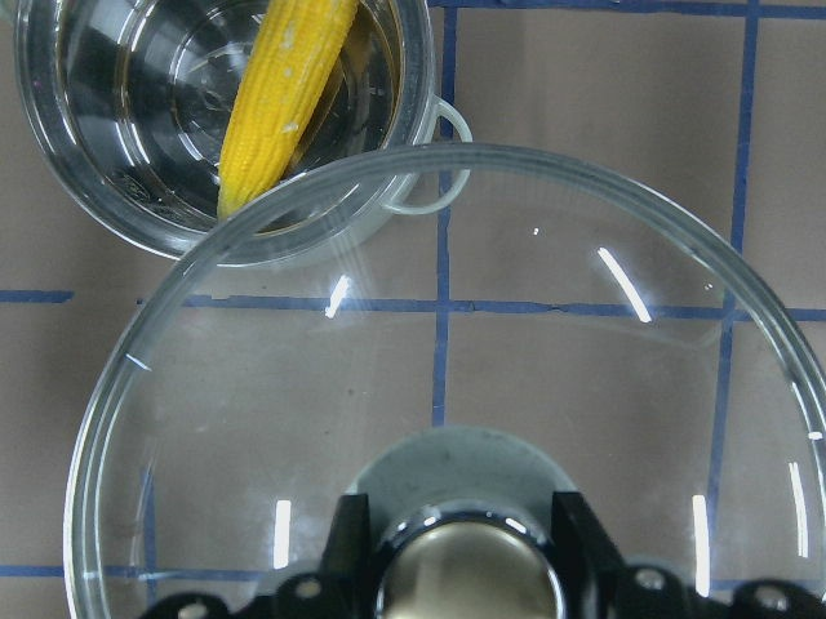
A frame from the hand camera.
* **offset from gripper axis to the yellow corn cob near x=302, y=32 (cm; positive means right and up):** (-8.3, +20.4)
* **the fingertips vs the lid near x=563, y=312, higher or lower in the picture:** lower
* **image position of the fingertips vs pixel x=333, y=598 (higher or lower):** higher
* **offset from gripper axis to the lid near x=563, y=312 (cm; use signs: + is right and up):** (+10.8, +1.8)
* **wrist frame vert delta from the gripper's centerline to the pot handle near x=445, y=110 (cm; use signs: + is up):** +15.4
